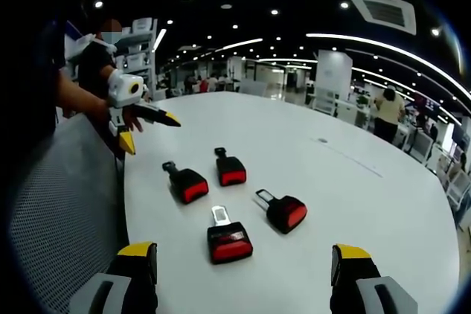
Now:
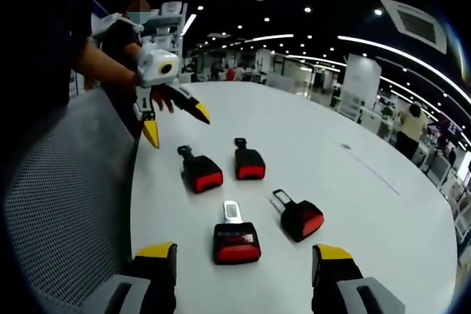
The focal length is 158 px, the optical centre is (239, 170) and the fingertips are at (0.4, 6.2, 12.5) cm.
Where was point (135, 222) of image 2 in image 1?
[133, 238]
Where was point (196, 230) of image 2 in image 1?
[191, 236]
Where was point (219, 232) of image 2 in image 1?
[212, 235]
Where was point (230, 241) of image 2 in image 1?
[223, 241]
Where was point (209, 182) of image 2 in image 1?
[196, 192]
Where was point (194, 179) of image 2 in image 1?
[182, 191]
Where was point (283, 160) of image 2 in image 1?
[263, 162]
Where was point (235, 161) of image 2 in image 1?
[217, 170]
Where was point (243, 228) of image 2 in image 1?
[233, 228]
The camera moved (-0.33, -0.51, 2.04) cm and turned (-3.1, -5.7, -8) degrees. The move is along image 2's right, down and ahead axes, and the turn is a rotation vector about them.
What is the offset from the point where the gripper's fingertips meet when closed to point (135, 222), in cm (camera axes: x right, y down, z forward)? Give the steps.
In image 1: (133, 238)
Lens distortion: too large to triangulate
Depth by eye ≈ 18.4 cm
Right of the camera ≈ -15.0 cm
Down from the camera ≈ 7.7 cm
From the fingertips = (right, down, depth) - fingertips = (-15.0, 7.7, 18.4) - (0.4, 6.2, 12.5) = (-15.4, 1.5, 5.9) cm
If I closed now, would that point be between the fingertips? no
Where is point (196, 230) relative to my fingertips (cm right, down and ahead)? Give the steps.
In image 1: (191, 236)
Lens distortion: too large to triangulate
Depth by eye ≈ 19.3 cm
Right of the camera ≈ -5.6 cm
Down from the camera ≈ 8.0 cm
From the fingertips = (right, down, depth) - fingertips = (-5.6, 8.0, 19.3) - (0.4, 6.2, 12.5) = (-6.0, 1.8, 6.8) cm
If I closed now, would that point be between the fingertips? no
